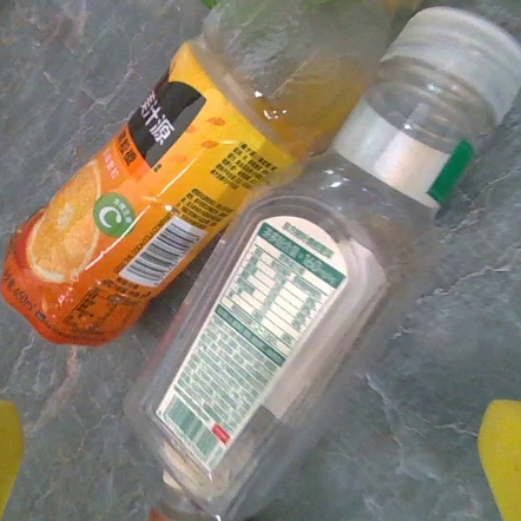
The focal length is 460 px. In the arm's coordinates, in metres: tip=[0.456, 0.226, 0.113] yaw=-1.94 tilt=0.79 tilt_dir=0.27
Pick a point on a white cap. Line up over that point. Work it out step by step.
White cap: pixel (454, 40)
Spot straight below the gripper: (337, 389)
Gap right in the picture: about 0.038 m
Gap up in the picture: about 0.097 m
Picture right, in the arm's axes = (cos(yaw), sin(yaw)) = (cos(-1.94), sin(-1.94)) = (-0.361, -0.933)
Picture up, in the arm's axes = (-sin(yaw), cos(yaw)) = (0.933, -0.361)
Move = gap right * picture right + gap up * picture up = 0.038 * (-0.361, -0.933) + 0.097 * (0.933, -0.361) = (0.077, -0.070) m
New position = tip + move = (0.456, 0.226) + (0.077, -0.070) = (0.533, 0.156) m
Length of the move = sqrt(0.077^2 + (-0.070)^2) = 0.104 m
Lined up already (within 0.02 m)? 0.104 >= 0.02, so no
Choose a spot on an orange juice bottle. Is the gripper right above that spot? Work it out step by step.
Orange juice bottle: pixel (252, 96)
Spot straight below the gripper: (337, 389)
Gap right in the picture: about -0.020 m
Gap up in the picture: about 0.090 m
Picture right, in the arm's axes = (cos(yaw), sin(yaw)) = (cos(-1.94), sin(-1.94)) = (-0.361, -0.933)
Picture up, in the arm's axes = (-sin(yaw), cos(yaw)) = (0.933, -0.361)
Move = gap right * picture right + gap up * picture up = -0.020 * (-0.361, -0.933) + 0.090 * (0.933, -0.361) = (0.091, -0.014) m
New position = tip + move = (0.456, 0.226) + (0.091, -0.014) = (0.547, 0.212) m
Length of the move = sqrt(0.091^2 + (-0.014)^2) = 0.092 m
Lined up (within 0.02 m)? 0.092 >= 0.02, so no
